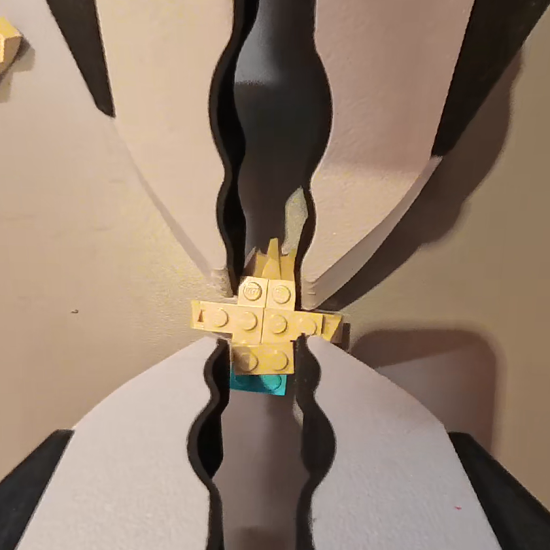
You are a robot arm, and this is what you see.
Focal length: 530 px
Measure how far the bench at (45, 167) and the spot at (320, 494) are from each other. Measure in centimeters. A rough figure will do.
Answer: 15
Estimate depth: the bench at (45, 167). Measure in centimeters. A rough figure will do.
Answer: 18
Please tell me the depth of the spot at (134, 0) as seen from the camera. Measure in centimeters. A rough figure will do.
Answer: 11
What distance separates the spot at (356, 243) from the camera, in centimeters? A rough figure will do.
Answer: 13
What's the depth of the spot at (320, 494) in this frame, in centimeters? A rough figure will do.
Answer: 8
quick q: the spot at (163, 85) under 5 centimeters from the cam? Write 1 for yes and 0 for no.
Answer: 0
